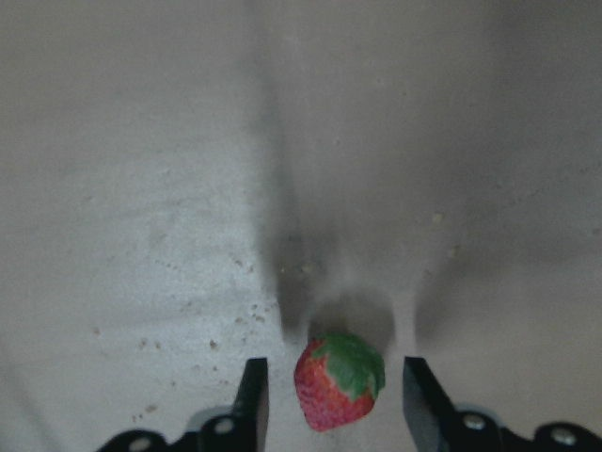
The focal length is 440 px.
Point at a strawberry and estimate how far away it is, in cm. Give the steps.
Location: (340, 371)
Edge pixels: (297, 391), (383, 364)
Span in pixels = sqrt((383 - 297)**2 + (391 - 364)**2) = 90 px
Physical span ~ 3.3 cm
Depth = focal length * physical span / span in pixels = 440 * 3.3 / 90 = 16.1 cm
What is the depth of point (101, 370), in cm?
17.7
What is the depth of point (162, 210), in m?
0.159
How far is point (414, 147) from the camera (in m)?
0.149
